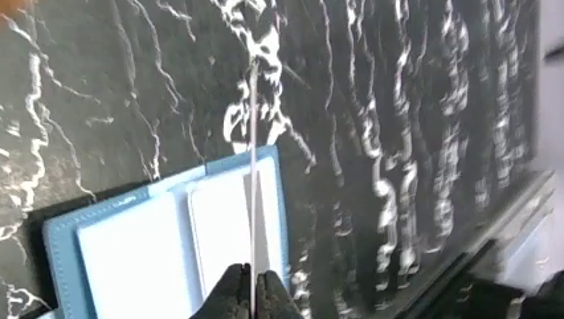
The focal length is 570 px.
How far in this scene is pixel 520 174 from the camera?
0.734m

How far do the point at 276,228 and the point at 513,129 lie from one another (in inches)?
17.46

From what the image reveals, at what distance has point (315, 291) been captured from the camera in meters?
0.408

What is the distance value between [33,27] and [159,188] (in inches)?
3.68

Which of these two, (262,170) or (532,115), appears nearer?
(262,170)

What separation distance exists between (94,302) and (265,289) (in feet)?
0.502

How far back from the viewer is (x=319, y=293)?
0.413 m

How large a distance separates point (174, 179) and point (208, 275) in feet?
0.186

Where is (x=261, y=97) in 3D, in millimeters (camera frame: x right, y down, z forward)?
(-13, -36, 345)

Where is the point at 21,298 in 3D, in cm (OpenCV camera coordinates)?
(-11.2, 6.0, 23.7)

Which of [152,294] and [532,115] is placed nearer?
[152,294]

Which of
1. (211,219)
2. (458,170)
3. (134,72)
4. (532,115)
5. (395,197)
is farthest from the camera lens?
(532,115)

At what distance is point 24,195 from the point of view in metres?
0.236

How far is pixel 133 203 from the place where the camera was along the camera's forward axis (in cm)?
26.7

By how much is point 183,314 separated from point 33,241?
0.090m

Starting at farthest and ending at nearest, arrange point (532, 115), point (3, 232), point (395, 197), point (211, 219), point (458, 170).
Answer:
point (532, 115) → point (458, 170) → point (395, 197) → point (211, 219) → point (3, 232)

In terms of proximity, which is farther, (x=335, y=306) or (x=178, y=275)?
(x=335, y=306)

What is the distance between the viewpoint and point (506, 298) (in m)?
0.574

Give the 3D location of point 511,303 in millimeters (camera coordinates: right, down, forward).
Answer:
(229, 144, 567)

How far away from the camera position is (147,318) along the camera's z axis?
10.73 inches

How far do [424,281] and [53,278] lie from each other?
1.306 ft

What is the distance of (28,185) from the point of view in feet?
0.778

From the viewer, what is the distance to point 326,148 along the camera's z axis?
1.314ft
